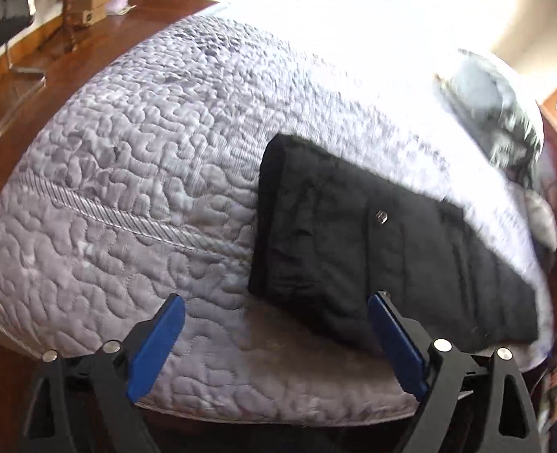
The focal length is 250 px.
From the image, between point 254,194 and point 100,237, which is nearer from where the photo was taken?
point 100,237

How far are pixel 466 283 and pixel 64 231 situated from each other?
476 mm

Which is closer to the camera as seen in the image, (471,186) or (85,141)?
(85,141)

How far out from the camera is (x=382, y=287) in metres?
0.207

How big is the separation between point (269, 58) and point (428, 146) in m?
0.455

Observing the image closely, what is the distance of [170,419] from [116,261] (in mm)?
134

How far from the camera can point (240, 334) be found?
18.2 centimetres

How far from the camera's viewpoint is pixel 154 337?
0.075 metres

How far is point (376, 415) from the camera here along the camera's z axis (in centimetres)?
19.8

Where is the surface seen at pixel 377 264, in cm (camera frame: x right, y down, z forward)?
(9.1, 3.5, 21.2)

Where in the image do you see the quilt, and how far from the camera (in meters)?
[123, 176], 0.194 meters

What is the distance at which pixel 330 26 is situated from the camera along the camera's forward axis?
0.815 meters

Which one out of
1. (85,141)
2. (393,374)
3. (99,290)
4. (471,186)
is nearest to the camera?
(99,290)

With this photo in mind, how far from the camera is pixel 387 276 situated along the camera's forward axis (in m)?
0.213

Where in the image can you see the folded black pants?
(378, 241)

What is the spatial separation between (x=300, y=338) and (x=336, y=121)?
1.094ft

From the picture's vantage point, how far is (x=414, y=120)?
2.003 feet

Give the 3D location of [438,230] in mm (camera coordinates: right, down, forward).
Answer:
(215, 6, 282)

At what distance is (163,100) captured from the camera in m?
0.251
